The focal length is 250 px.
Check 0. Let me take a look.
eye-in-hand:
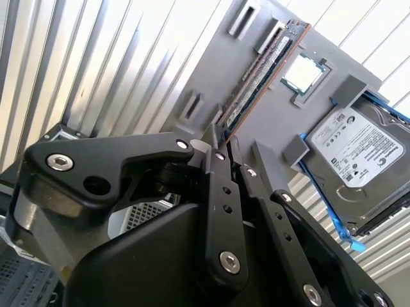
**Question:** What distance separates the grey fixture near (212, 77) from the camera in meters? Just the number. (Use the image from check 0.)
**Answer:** 0.299

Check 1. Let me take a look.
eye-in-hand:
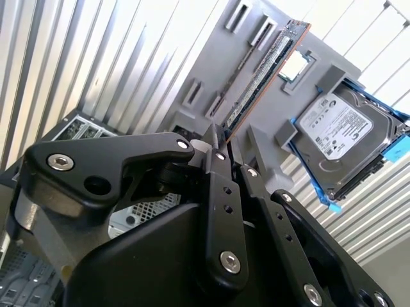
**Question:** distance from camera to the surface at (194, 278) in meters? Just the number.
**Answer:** 0.063

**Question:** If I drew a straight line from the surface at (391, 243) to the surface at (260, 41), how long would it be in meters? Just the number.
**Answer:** 0.543

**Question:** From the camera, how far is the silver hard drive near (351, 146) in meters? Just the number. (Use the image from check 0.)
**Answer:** 0.265

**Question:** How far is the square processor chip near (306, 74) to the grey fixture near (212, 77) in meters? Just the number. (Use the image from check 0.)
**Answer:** 0.108

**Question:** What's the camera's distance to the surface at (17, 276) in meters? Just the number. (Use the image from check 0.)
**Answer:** 0.493

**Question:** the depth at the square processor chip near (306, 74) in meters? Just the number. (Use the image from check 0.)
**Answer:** 0.289

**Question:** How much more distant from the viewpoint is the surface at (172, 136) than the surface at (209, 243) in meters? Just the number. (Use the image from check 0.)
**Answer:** 0.049

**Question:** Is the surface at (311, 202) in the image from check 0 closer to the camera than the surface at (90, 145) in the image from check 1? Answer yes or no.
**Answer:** No.

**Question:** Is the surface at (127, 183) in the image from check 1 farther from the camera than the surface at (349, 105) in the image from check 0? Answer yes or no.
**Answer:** No.

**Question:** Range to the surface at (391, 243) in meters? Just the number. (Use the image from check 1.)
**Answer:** 0.553

